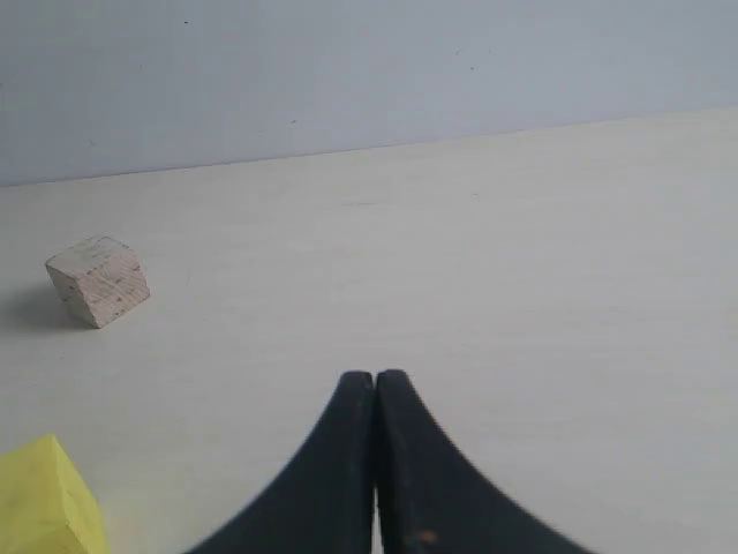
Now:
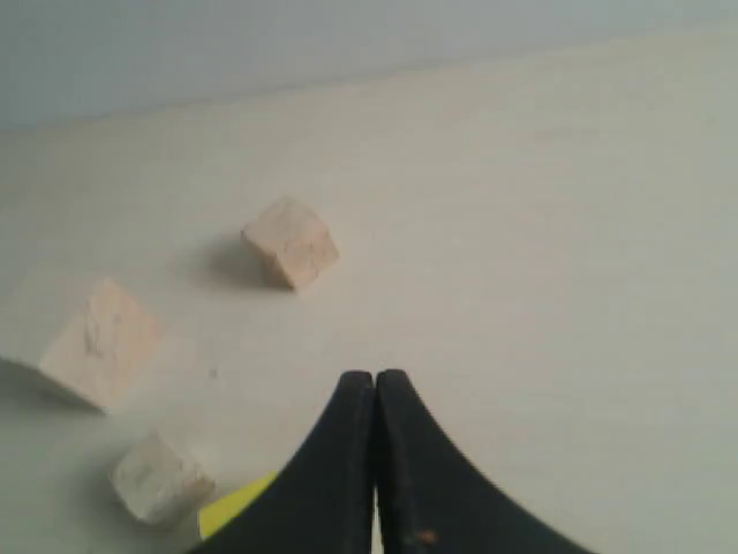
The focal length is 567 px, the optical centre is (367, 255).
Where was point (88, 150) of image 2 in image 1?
out of view
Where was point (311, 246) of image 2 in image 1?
[119, 277]
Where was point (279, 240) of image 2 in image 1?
[84, 265]
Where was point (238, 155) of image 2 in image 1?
[64, 223]
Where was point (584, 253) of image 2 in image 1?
[373, 284]
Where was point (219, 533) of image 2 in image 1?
on the gripper
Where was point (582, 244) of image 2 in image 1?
[373, 278]
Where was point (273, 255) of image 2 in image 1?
[73, 278]
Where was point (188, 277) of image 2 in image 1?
out of view
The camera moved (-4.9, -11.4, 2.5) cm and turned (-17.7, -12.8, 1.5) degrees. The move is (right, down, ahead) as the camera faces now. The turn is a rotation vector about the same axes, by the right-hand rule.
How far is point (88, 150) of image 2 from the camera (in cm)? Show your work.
Match in image 1: out of view, so can't triangulate
Depth ≈ 70.3 cm
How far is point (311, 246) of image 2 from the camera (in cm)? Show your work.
Match in image 1: (119, 277)
Lens distortion: small
With the camera's turn undone = (119, 277) rotated by (17.7, 12.8, -1.5) degrees = (252, 107)
Disparity in y = 107 − 246 = -139 px
Pixels from centre = 107 − 255 = -148 px
Depth = (focal length × move down − pixels from centre × move ahead) ÷ disparity = (567 × (-11.4) − (-148) × 2.5) ÷ (-139) = (-6463.8 − (-370)) ÷ (-139) = -6093.8 ÷ (-139) = 43.8 cm
